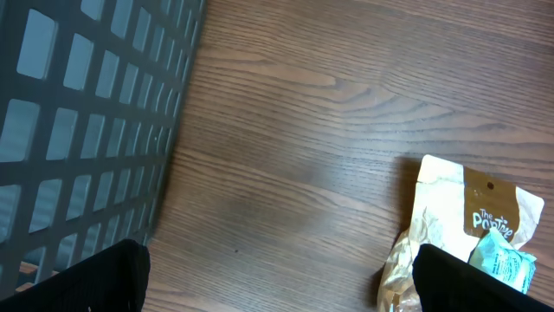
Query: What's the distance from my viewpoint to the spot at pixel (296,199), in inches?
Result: roughly 12.4 inches
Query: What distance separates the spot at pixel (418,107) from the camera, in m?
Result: roughly 0.304 meters
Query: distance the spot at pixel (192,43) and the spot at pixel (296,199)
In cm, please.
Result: roughly 20.2 centimeters
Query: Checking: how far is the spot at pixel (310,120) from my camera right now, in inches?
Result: roughly 12.3 inches
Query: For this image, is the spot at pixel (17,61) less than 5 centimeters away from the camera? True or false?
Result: false
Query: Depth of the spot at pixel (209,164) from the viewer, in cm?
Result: roughly 32.1 centimeters
